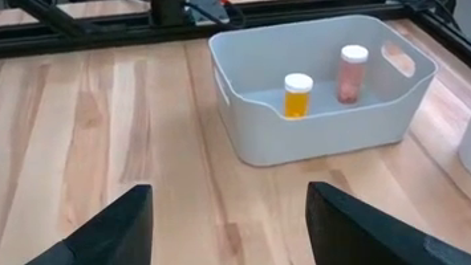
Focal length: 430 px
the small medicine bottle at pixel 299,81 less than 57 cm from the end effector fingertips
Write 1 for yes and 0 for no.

1

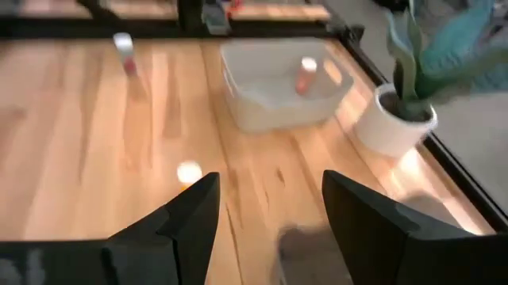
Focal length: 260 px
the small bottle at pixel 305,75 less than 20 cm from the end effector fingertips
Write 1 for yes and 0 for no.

0

